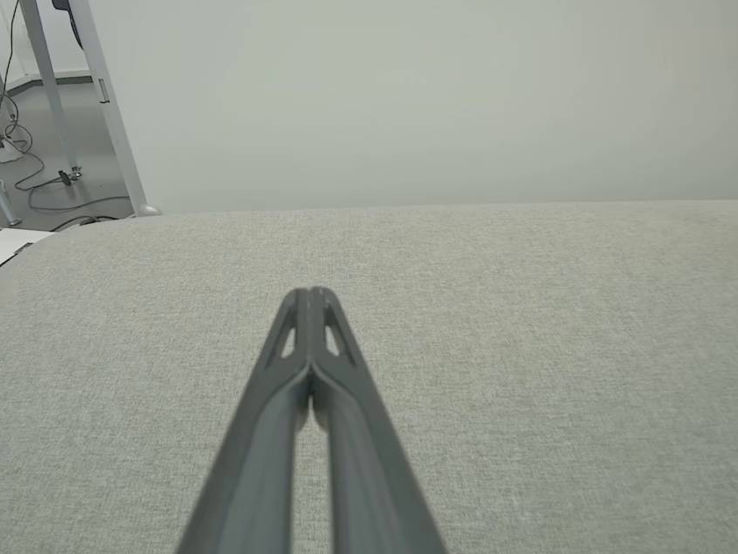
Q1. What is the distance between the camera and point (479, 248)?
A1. 15.3 inches

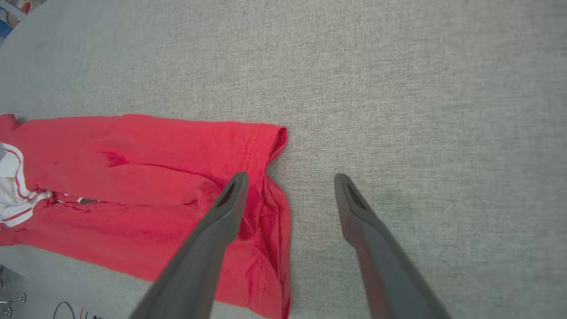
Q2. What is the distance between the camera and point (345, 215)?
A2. 3.5 inches

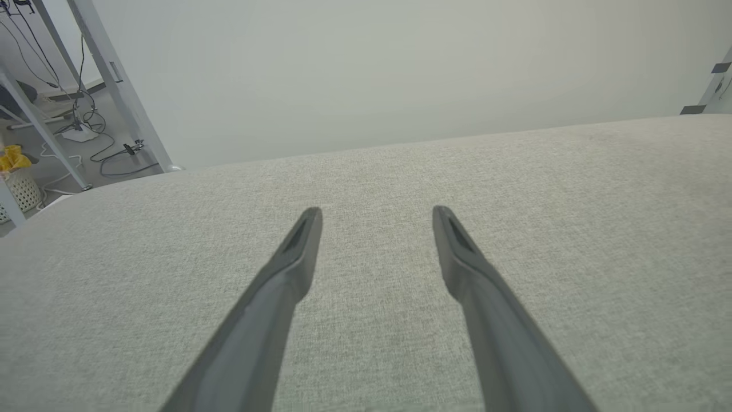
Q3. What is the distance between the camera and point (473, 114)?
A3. 21.9 inches

